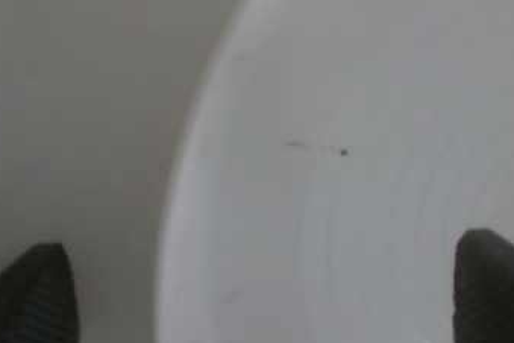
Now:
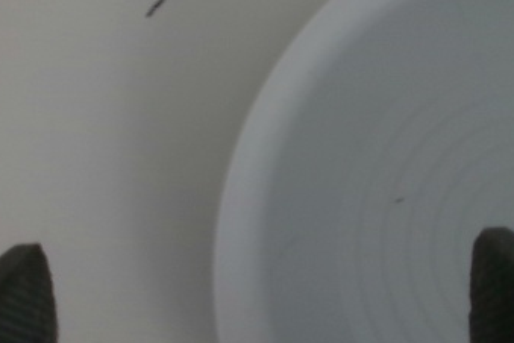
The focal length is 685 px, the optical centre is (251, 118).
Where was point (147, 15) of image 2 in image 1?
out of view
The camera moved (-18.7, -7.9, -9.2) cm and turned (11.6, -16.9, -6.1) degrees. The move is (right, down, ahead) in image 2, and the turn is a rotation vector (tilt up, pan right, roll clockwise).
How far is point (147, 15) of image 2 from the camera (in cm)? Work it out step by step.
Same point in image 1: out of view, so can't triangulate
Depth ≈ 19.1 cm
